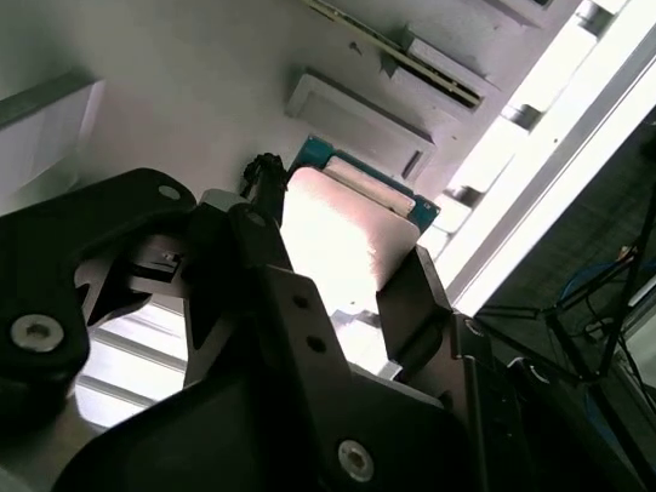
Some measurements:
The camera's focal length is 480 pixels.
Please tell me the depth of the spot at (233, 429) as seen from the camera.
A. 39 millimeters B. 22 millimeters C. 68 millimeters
C. 68 millimeters
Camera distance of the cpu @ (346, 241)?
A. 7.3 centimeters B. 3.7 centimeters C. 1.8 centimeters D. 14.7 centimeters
D. 14.7 centimeters
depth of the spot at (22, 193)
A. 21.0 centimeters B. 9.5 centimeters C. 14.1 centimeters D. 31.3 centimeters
A. 21.0 centimeters
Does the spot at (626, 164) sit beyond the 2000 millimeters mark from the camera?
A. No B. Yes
A. No
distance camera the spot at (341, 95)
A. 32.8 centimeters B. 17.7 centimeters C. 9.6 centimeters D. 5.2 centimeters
B. 17.7 centimeters
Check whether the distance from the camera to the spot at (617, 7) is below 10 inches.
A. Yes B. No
A. Yes
